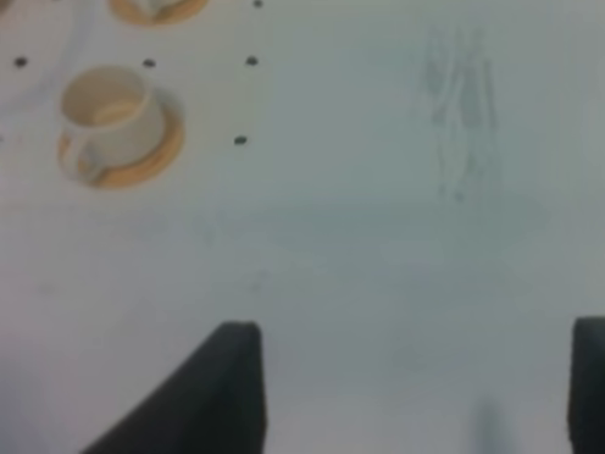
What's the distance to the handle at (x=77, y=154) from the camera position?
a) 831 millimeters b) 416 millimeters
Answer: b
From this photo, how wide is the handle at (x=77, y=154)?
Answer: 19 millimeters
